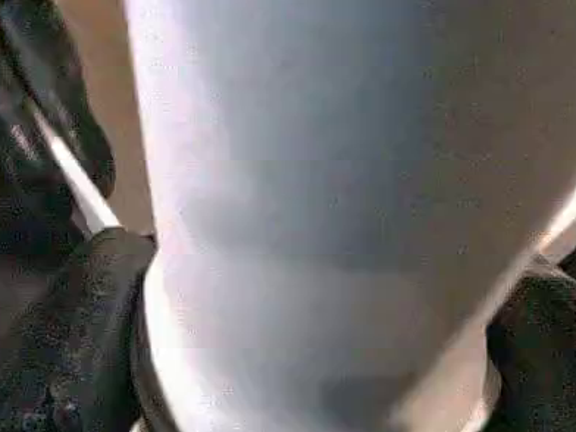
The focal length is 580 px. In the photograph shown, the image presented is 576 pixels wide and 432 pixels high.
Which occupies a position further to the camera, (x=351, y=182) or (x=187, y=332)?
(x=187, y=332)

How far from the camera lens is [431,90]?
42mm

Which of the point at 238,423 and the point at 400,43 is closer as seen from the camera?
the point at 400,43

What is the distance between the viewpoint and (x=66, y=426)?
0.06 m

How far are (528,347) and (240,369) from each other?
3.9cm

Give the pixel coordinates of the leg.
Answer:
(331, 149)

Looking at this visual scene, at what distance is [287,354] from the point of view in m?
0.06

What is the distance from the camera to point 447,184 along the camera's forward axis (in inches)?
1.87

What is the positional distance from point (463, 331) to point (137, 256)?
48 millimetres

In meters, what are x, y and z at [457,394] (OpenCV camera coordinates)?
(0.021, 0.023, 0.075)

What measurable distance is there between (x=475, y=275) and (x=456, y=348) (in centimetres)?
1.4

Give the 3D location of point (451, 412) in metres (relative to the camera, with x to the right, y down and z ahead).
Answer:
(0.021, 0.026, 0.076)

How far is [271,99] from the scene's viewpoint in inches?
1.73

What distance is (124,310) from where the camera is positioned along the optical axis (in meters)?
0.08

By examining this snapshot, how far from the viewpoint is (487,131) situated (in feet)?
0.15

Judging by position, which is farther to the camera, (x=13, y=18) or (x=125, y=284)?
(x=13, y=18)

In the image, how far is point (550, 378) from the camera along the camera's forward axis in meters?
0.07
